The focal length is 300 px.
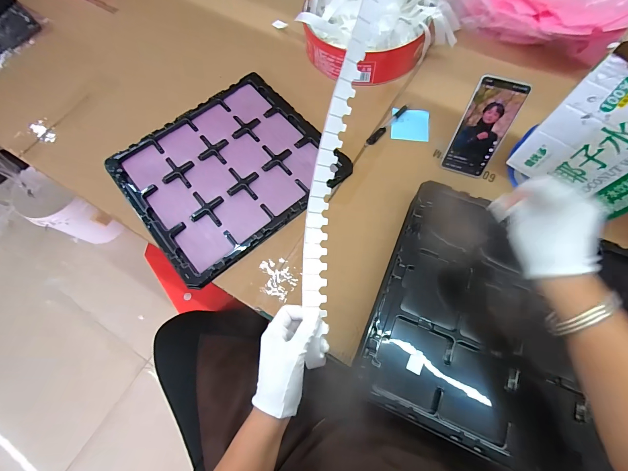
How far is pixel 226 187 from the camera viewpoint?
575 mm

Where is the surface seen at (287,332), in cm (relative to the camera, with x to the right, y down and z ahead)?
(-3.3, 12.1, 37.1)

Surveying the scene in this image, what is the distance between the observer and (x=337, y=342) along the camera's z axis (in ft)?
1.534

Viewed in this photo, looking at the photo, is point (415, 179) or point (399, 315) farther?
point (415, 179)

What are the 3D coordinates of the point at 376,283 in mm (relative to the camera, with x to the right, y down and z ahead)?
(101, 79, 484)

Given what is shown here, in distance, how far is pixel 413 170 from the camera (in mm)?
598

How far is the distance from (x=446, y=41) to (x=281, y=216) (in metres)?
0.542

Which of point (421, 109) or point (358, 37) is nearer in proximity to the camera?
point (358, 37)

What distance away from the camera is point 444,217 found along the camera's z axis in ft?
1.533

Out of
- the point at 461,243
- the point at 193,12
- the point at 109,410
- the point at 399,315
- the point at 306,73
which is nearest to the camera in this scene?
the point at 399,315

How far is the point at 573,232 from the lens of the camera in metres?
0.302

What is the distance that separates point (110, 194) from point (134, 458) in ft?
3.408

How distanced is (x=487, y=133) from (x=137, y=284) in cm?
148.1

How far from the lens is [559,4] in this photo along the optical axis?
62.3 cm

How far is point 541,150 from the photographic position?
47.6 cm

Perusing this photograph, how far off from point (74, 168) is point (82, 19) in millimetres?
485

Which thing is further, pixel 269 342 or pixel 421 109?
pixel 421 109

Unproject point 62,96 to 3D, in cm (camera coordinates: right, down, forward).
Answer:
(-58.4, -32.3, 69.2)

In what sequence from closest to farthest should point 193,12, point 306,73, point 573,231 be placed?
1. point 573,231
2. point 306,73
3. point 193,12

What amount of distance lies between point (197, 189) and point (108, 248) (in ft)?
3.423

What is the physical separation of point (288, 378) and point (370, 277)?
217 millimetres

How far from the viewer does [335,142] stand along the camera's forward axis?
374 millimetres

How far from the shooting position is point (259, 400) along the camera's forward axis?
33.7 cm
